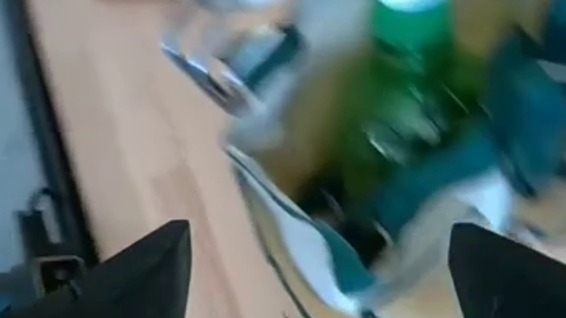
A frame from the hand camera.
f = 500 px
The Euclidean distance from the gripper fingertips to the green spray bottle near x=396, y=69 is 12 cm.
